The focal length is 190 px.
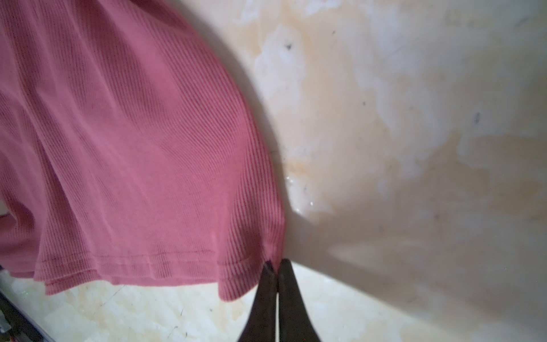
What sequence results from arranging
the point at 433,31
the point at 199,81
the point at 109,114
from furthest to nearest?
the point at 109,114 > the point at 199,81 > the point at 433,31

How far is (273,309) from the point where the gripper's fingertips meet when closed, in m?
0.029

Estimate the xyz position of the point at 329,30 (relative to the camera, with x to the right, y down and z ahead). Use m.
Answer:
(0.021, -0.050, 0.075)

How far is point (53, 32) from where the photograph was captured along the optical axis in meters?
0.108

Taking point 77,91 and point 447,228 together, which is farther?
point 77,91

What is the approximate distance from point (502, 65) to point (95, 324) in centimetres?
37.5

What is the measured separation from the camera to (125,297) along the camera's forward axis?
178mm

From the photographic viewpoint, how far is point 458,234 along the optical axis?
7.5cm

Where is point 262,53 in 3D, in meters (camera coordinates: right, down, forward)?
(-0.006, -0.048, 0.086)

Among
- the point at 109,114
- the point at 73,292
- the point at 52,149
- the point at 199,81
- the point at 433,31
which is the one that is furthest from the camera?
the point at 73,292

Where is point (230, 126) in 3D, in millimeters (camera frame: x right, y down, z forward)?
(-23, -18, 95)

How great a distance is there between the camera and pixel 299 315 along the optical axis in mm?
62

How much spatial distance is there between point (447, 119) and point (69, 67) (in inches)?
7.43

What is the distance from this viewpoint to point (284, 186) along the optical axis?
0.096 m

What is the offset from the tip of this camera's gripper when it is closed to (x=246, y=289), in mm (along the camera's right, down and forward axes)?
(-15, 11, 8)

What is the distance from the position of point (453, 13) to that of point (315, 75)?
4.6cm

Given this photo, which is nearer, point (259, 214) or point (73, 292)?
point (259, 214)

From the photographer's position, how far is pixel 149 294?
161mm

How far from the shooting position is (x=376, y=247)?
8.7cm

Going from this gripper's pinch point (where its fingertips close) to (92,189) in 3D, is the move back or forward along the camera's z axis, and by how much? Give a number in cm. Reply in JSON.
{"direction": "forward", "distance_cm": 4.7}

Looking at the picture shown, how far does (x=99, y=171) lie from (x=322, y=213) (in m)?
0.148

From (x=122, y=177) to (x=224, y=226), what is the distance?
81mm

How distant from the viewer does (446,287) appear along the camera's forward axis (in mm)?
80

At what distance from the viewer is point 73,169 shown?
0.142m

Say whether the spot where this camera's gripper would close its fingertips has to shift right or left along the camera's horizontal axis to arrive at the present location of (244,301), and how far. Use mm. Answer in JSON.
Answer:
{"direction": "left", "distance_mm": 19}

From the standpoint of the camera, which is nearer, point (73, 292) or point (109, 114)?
point (109, 114)

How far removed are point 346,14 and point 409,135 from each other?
0.161ft
